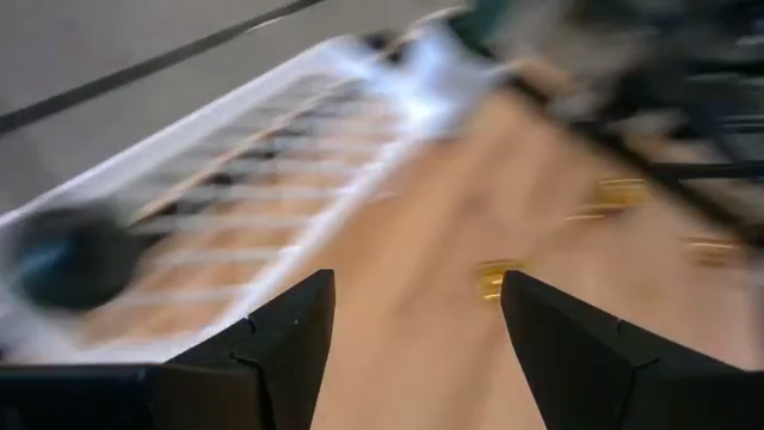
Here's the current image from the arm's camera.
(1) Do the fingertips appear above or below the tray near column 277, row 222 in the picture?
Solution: Below.
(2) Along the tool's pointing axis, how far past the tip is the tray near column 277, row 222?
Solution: About 0.320 m.
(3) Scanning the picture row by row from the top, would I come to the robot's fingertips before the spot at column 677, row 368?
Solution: Yes.
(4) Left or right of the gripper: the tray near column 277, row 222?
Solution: Left.
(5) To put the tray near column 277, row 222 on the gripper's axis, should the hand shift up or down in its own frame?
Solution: Down.
